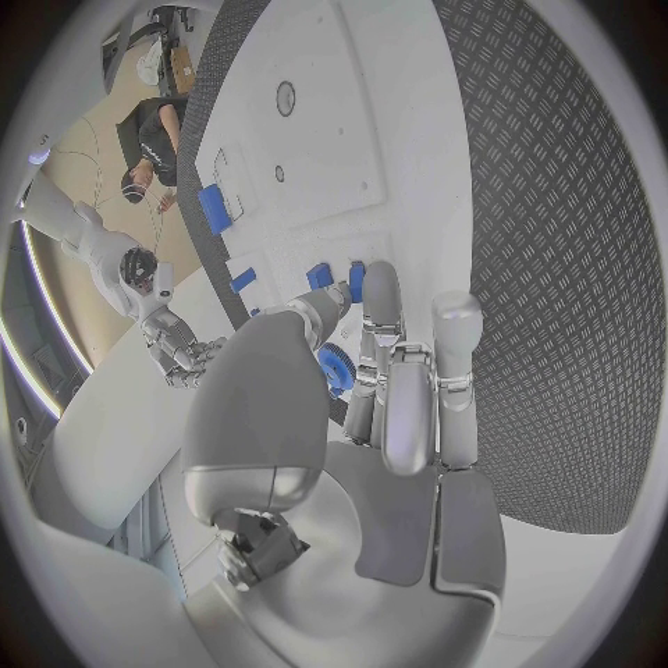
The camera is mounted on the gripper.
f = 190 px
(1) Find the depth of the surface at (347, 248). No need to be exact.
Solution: Approximately 5 inches.
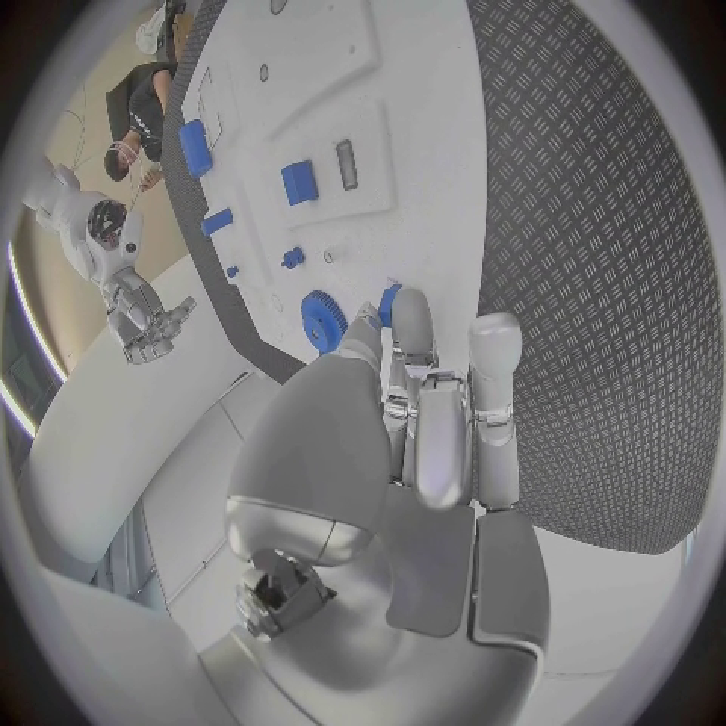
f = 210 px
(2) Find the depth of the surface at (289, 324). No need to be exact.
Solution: Approximately 11 inches.
